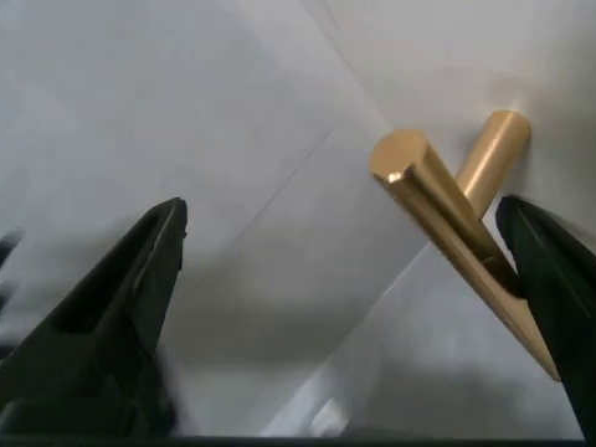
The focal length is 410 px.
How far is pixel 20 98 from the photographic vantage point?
1.308 ft

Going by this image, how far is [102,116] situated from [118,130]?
0.021 metres

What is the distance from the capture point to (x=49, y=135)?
0.426 meters

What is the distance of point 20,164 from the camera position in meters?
0.437

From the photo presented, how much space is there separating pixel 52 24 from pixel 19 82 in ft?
0.214

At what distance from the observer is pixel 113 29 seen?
0.391 m

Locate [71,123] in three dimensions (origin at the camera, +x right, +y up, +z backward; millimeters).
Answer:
(-234, 103, -425)

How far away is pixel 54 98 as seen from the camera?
16.01 inches

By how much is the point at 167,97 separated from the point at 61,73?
98mm

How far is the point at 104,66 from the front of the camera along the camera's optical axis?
1.327 ft

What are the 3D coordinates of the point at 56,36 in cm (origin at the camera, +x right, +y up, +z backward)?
(-22.3, 17.3, -37.9)

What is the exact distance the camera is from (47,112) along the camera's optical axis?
1.353 feet

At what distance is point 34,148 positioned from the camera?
1.413 ft
